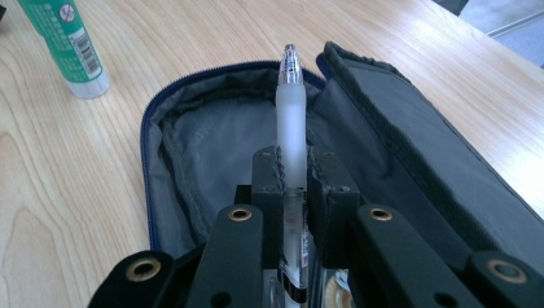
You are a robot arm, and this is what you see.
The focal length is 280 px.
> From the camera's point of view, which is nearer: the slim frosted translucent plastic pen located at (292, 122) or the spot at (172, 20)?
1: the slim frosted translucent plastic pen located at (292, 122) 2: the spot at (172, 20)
1
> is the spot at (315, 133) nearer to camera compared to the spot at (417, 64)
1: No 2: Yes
2
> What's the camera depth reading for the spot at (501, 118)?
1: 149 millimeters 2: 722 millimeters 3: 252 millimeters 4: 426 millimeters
3
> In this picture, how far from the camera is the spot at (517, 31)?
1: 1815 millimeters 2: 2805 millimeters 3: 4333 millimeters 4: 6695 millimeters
1
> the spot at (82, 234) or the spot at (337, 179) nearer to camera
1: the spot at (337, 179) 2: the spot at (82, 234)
1
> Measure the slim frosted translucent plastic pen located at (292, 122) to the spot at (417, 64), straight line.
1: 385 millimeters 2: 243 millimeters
2
